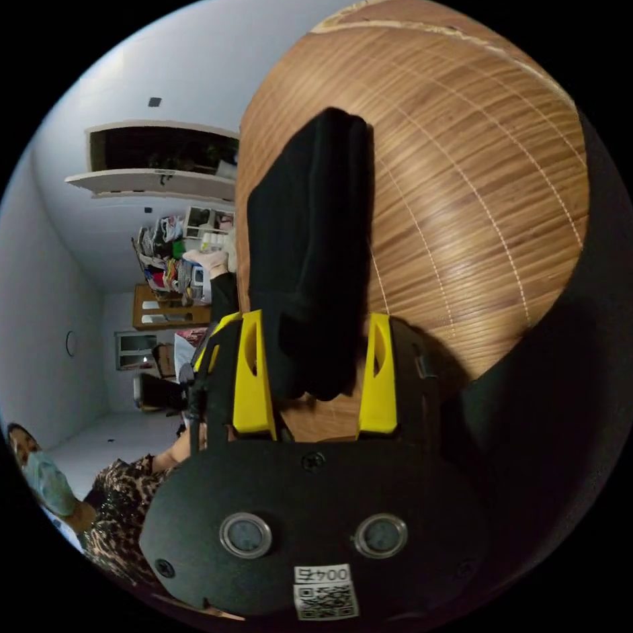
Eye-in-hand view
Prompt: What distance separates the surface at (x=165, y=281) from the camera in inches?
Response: ~76.7 inches

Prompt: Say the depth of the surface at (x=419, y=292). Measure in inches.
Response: ~5.4 inches

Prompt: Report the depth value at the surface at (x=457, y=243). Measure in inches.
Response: ~4.3 inches

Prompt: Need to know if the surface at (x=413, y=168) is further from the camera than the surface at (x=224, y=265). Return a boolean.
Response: false

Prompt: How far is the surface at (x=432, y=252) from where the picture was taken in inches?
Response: ~4.9 inches

